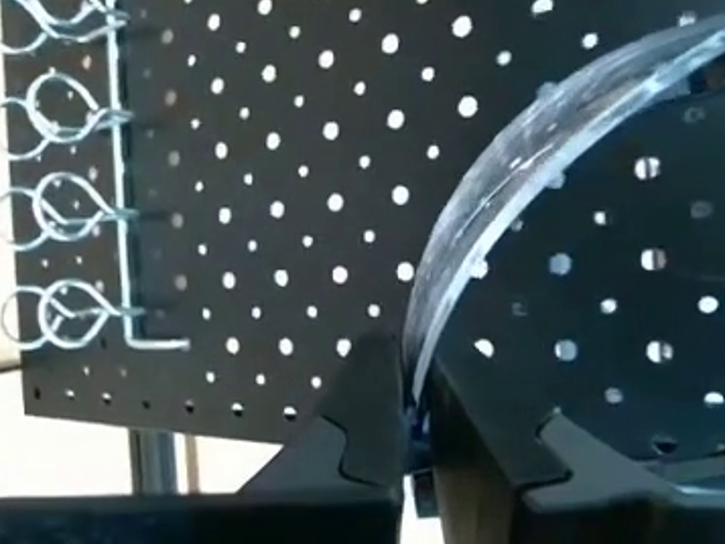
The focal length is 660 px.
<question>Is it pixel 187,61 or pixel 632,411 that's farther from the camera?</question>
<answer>pixel 187,61</answer>
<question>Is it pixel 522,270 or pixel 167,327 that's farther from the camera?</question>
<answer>pixel 167,327</answer>
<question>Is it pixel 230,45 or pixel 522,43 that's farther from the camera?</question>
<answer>pixel 230,45</answer>
